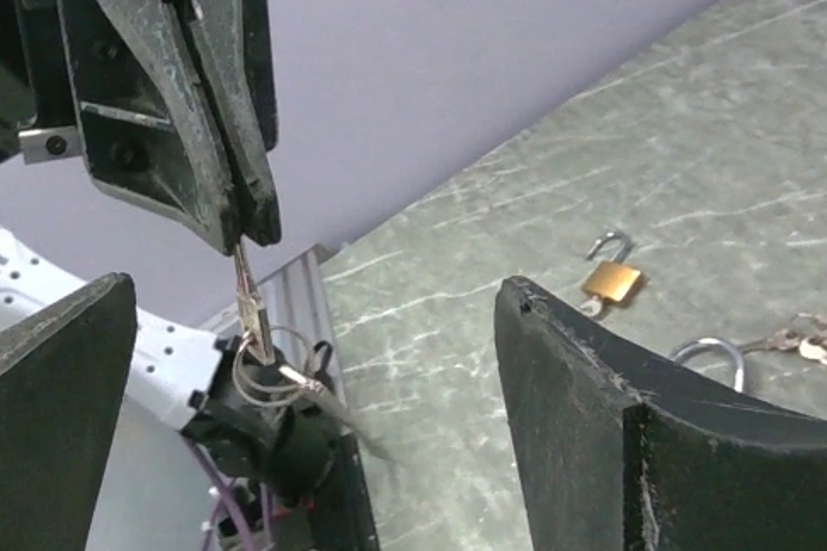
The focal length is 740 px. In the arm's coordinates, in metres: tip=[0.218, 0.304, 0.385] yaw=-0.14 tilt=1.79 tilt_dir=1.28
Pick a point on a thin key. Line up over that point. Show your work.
Thin key: pixel (810, 349)
Spot straight below the gripper: below the picture
Gap right in the picture ≈ 0.117 m
Gap up in the picture ≈ 0.213 m
Picture right, in the arm's axes = (cos(yaw), sin(yaw)) = (cos(-0.14), sin(-0.14)) = (0.990, -0.140)
Picture up, in the arm's axes = (-sin(yaw), cos(yaw)) = (0.140, 0.990)
Move = gap right * picture right + gap up * picture up = 0.117 * (0.990, -0.140) + 0.213 * (0.140, 0.990) = (0.146, 0.194) m
Target = tip + move = (0.218, 0.304) + (0.146, 0.194) = (0.364, 0.498) m
Distance to move = sqrt(0.146^2 + 0.194^2) = 0.243 m
Already lined up (within 0.02 m)? 0.243 >= 0.02, so no
